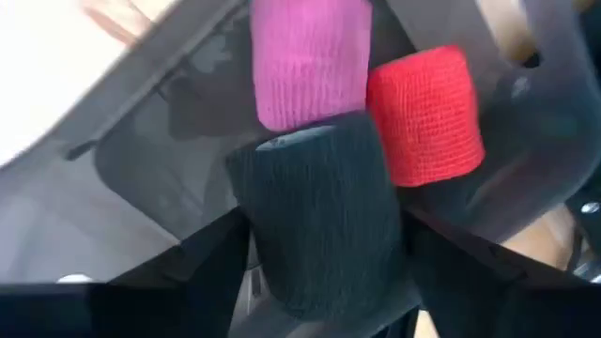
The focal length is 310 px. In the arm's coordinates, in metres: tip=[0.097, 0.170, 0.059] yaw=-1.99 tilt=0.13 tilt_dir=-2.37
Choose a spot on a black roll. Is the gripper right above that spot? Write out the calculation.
Black roll: at (319, 216)
Going straight down, the gripper lands at: (328, 220)
Gap right in the image ≈ -0.007 m
Gap up in the image ≈ 0.013 m
Image right, in the arm's axes = (cos(yaw), sin(yaw)) = (cos(-1.99), sin(-1.99)) = (-0.407, -0.913)
Image up, in the arm's axes = (-sin(yaw), cos(yaw)) = (0.913, -0.407)
Move = gap right × image right + gap up × image up = -0.007 × (-0.407, -0.913) + 0.013 × (0.913, -0.407) = (0.015, 0.001) m
New position = tip + move = (0.097, 0.170) + (0.015, 0.001) = (0.112, 0.171) m
Length of the move = √(0.015² + 0.001²) = 0.015 m
Lined up (within 0.02 m)? 0.015 < 0.02, so yes
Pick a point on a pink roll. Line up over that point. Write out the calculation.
Pink roll: at (310, 61)
Going straight down, the gripper lands at: (328, 220)
Gap right in the image ≈ -0.007 m
Gap up in the image ≈ 0.054 m
Image right, in the arm's axes = (cos(yaw), sin(yaw)) = (cos(-1.99), sin(-1.99)) = (-0.407, -0.913)
Image up, in the arm's axes = (-sin(yaw), cos(yaw)) = (0.913, -0.407)
Move = gap right × image right + gap up × image up = -0.007 × (-0.407, -0.913) + 0.054 × (0.913, -0.407) = (0.052, -0.016) m
New position = tip + move = (0.097, 0.170) + (0.052, -0.016) = (0.149, 0.154) m
Length of the move = √(0.052² + (-0.016)²) = 0.054 m
Lined up already (within 0.02 m)? 0.054 ≥ 0.02, so no
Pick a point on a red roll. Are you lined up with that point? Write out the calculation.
Red roll: at (427, 112)
Going straight down, the gripper lands at: (328, 220)
Gap right in the image ≈ 0.037 m
Gap up in the image ≈ 0.036 m
Image right, in the arm's axes = (cos(yaw), sin(yaw)) = (cos(-1.99), sin(-1.99)) = (-0.407, -0.913)
Image up, in the arm's axes = (-sin(yaw), cos(yaw)) = (0.913, -0.407)
Move = gap right × image right + gap up × image up = 0.037 × (-0.407, -0.913) + 0.036 × (0.913, -0.407) = (0.018, -0.048) m
New position = tip + move = (0.097, 0.170) + (0.018, -0.048) = (0.115, 0.122) m
Length of the move = √(0.018² + (-0.048)²) = 0.051 m
Lined up (within 0.02 m)? 0.051 ≥ 0.02, so no
